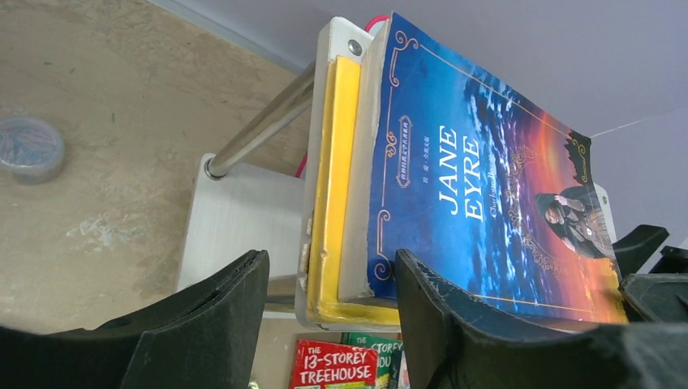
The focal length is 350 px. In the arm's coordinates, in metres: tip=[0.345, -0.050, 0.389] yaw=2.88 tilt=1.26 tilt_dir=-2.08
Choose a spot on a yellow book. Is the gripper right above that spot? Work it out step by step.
Yellow book: at (325, 311)
Where the gripper would land: (308, 262)
Error right in the picture ≈ 0.009 m
Error up in the picture ≈ -0.022 m
Picture right, in the arm's axes = (cos(yaw), sin(yaw)) = (cos(2.88), sin(2.88)) = (-0.966, 0.259)
Picture up, in the arm's axes = (-sin(yaw), cos(yaw)) = (-0.259, -0.966)
Move = error right × picture right + error up × picture up = 0.009 × (-0.966, 0.259) + (-0.022) × (-0.259, -0.966) = (-0.003, 0.024) m
Target = tip + move = (0.345, -0.050) + (-0.003, 0.024) = (0.342, -0.026) m
Distance to move = √((-0.003)² + 0.024²) = 0.024 m
Lined up (within 0.02 m)? 0.024 ≥ 0.02, so no
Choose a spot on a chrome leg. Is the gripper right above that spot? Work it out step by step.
Chrome leg: at (292, 101)
Where the gripper would land: (308, 262)
Error right in the picture ≈ 0.027 m, after correcting for the viewing angle (in raw pixels, the point is left of the landing spot)
Error up in the picture ≈ 0.144 m
Picture right, in the arm's axes = (cos(yaw), sin(yaw)) = (cos(2.88), sin(2.88)) = (-0.966, 0.259)
Picture up, in the arm's axes = (-sin(yaw), cos(yaw)) = (-0.259, -0.966)
Move = error right × picture right + error up × picture up = 0.027 × (-0.966, 0.259) + 0.144 × (-0.259, -0.966) = (-0.063, -0.132) m
Target = tip + move = (0.345, -0.050) + (-0.063, -0.132) = (0.282, -0.182) m
Distance to move = √((-0.063)² + (-0.132)²) = 0.146 m
Lined up (within 0.02 m)? 0.146 ≥ 0.02, so no
